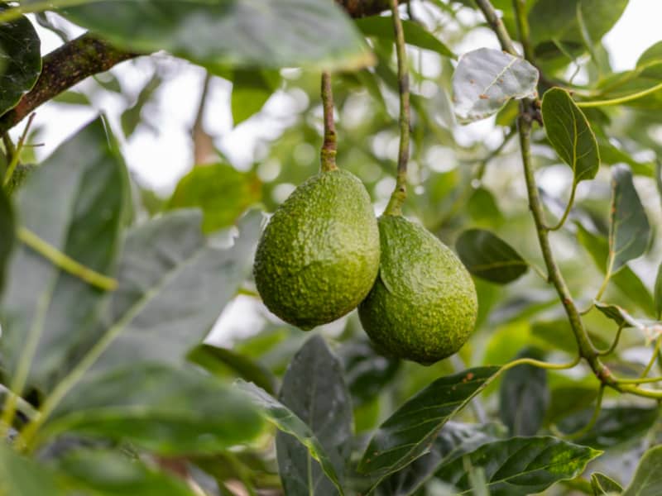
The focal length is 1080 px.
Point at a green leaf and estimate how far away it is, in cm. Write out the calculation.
Position in the image: (157, 410)
Edges: (59, 405), (260, 417)
Size in the image = √((260 − 59)² + (417 − 405)²) = 201 px
Actual size ≈ 8.6 cm
Depth = focal length × actual size / size in the image = 1080 × 8.6 / 201 = 46.2 cm
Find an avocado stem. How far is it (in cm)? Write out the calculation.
Position in the image: (328, 126)
Edges: (327, 72), (328, 171)
Size in the image = √((328 − 327)² + (171 − 72)²) = 99 px
Actual size ≈ 6.8 cm
Depth = focal length × actual size / size in the image = 1080 × 6.8 / 99 = 74.2 cm
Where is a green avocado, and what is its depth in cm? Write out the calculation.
Position in the image: (319, 250)
Edges: (291, 323), (349, 173)
Size in the image = √((349 − 291)² + (323 − 173)²) = 161 px
Actual size ≈ 10.1 cm
Depth = focal length × actual size / size in the image = 1080 × 10.1 / 161 = 67.8 cm
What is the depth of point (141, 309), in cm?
50.1
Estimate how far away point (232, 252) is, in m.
0.514
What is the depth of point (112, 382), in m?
0.474
